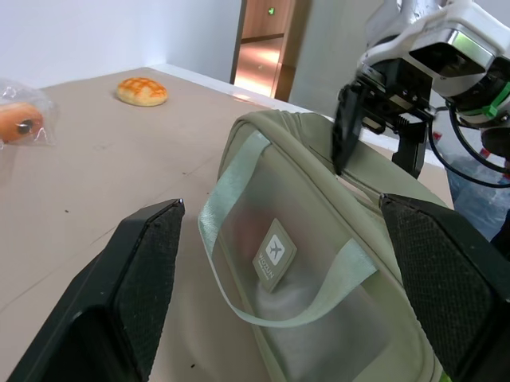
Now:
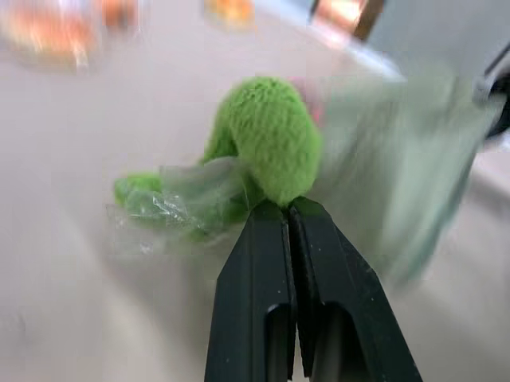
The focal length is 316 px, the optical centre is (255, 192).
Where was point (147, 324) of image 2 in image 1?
out of view
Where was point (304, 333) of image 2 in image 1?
on the gripper
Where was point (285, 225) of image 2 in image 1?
on the gripper
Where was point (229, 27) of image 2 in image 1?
[145, 107]
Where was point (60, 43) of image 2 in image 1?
out of view
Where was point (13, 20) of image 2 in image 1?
out of view
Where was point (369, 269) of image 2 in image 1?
on the gripper
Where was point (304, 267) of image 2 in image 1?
on the gripper
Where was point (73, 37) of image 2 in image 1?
out of view
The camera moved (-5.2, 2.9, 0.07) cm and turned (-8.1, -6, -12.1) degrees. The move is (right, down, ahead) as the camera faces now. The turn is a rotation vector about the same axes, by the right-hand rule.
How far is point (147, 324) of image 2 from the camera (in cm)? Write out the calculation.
Same point in image 1: out of view, so can't triangulate
Depth by eye ≈ 19.6 cm
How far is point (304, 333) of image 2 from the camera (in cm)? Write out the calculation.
Same point in image 1: it moves with the camera, so can't triangulate
Depth by eye ≈ 6.5 cm
